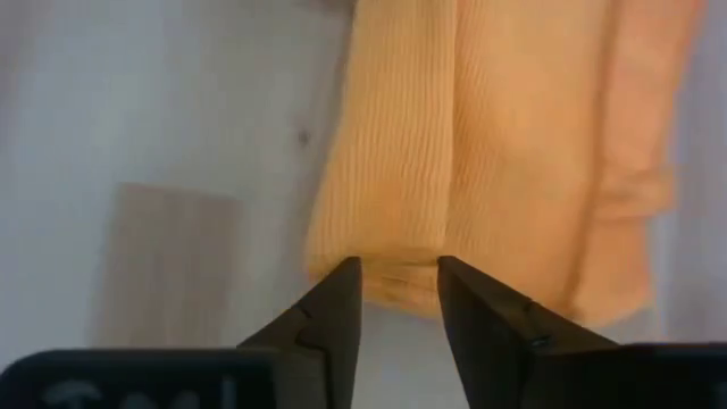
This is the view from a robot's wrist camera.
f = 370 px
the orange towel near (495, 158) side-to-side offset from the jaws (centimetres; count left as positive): -3.8
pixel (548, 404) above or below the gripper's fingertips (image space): below
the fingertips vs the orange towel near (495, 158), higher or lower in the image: lower
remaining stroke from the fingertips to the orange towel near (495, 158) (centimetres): 3.9
